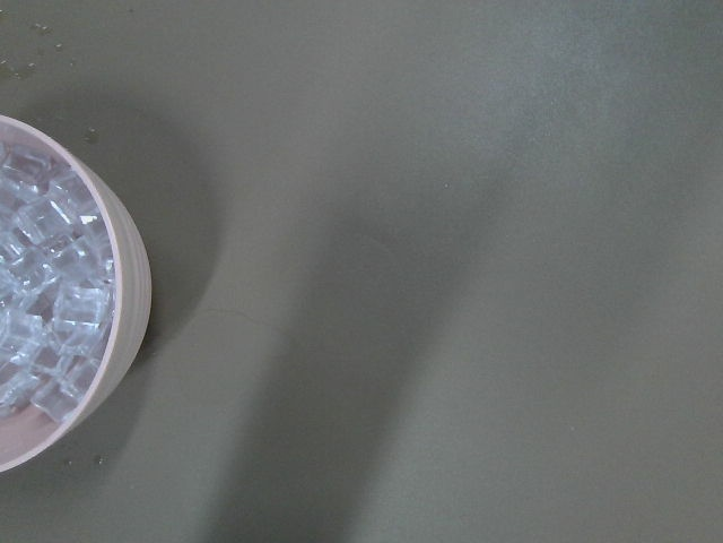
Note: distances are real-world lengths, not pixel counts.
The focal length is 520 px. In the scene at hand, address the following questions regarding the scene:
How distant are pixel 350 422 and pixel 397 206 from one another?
146 millimetres

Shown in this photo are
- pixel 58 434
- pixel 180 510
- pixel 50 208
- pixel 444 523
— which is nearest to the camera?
pixel 58 434

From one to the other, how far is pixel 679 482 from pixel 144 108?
0.432 m

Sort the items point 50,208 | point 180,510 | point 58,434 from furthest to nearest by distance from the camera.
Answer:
point 180,510, point 50,208, point 58,434

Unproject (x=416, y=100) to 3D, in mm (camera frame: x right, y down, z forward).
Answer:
(36, -114, 350)

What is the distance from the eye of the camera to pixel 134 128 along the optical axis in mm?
375

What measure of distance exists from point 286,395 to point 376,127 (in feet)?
0.625

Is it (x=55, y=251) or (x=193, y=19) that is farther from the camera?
(x=193, y=19)

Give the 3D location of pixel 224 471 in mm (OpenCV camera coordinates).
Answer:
(-94, 137, 355)

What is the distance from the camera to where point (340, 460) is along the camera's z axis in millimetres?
345

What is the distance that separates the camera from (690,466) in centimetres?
31.8

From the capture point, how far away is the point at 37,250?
315 mm

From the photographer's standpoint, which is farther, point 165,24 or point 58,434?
point 165,24

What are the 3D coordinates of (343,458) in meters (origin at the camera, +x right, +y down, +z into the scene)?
(-0.012, 0.125, 0.345)

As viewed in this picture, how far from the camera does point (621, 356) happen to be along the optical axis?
32.6 centimetres

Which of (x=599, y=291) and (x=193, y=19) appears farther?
(x=193, y=19)

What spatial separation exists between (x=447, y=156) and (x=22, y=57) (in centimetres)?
32.6

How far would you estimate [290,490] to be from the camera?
13.72 inches

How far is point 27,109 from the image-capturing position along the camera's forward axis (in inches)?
15.22

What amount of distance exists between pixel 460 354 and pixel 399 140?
5.79 inches

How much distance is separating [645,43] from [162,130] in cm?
33.0

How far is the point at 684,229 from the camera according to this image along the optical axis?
32.5 cm

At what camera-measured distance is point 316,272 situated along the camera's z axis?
35.3cm
